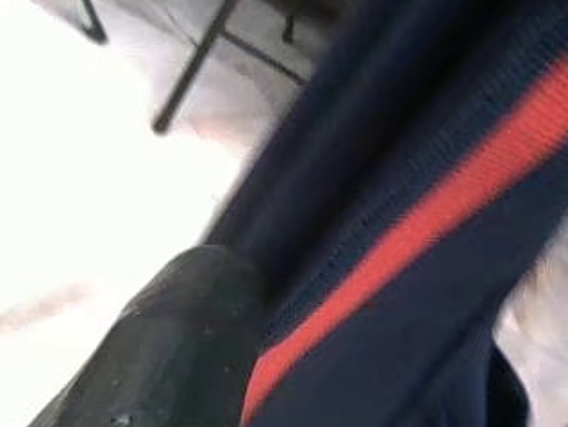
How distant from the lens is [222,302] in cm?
8.4

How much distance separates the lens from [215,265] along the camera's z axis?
0.304ft

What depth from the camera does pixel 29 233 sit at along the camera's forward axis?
0.995 metres

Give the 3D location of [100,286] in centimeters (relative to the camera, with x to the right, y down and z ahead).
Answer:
(-22.9, 9.5, 96.9)

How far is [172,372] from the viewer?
0.069 metres

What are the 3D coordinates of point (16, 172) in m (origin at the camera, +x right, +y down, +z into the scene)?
(-0.357, -0.054, 1.052)

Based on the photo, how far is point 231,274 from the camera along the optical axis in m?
0.091

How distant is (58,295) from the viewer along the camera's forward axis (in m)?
0.945

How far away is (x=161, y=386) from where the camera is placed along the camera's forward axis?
0.221 feet

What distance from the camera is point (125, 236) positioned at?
1032mm

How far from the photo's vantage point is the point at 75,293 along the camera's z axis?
954 millimetres
